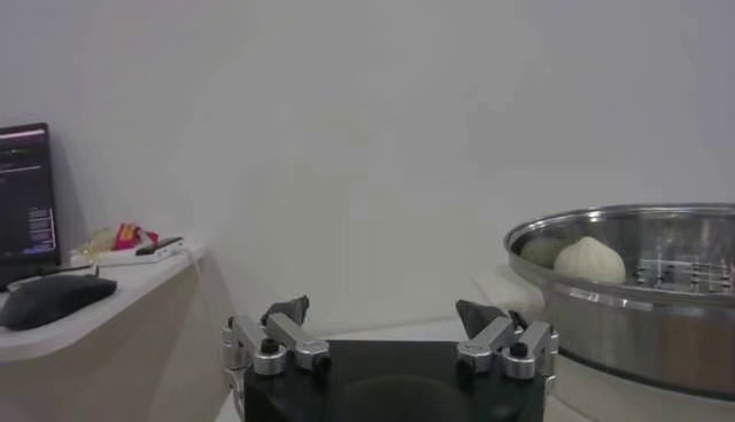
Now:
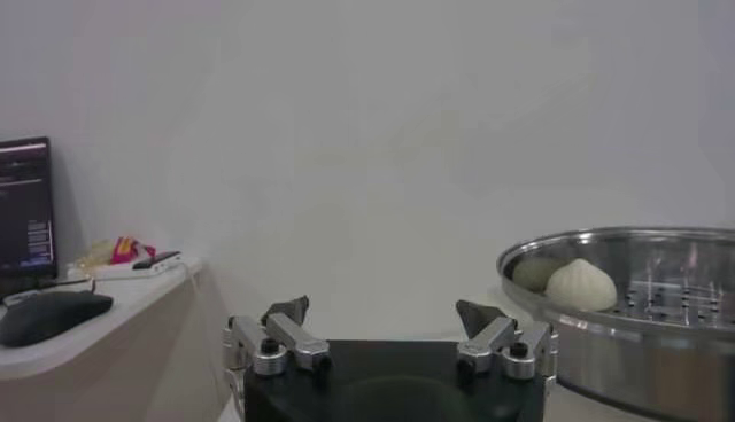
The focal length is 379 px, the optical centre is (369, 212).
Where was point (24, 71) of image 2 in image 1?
[20, 56]
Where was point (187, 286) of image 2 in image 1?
[191, 271]
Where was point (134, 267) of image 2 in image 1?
[137, 253]
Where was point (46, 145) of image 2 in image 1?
[45, 131]
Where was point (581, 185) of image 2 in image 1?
[587, 165]
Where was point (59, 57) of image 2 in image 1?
[55, 41]
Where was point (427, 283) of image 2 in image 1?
[432, 267]
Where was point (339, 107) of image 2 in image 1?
[341, 88]
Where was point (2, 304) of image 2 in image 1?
[6, 290]
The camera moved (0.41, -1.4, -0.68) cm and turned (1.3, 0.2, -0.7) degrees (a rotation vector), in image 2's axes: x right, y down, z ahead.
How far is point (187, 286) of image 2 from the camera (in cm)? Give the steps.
In image 1: (191, 271)
Lens distortion: small
Without the rotation = (191, 271) rotated by (-1.3, -0.2, 0.7) degrees = (188, 278)
Disparity in y = 278 - 286 = -8 px, too small to triangulate
Depth by eye ≈ 72.0 cm
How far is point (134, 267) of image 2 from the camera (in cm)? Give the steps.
In image 1: (137, 253)
Lens distortion: small
Without the rotation = (137, 253) rotated by (-1.3, -0.2, 0.7) degrees = (134, 259)
Disparity in y = 259 - 267 = -8 px, too small to triangulate
Depth by eye ≈ 61.9 cm
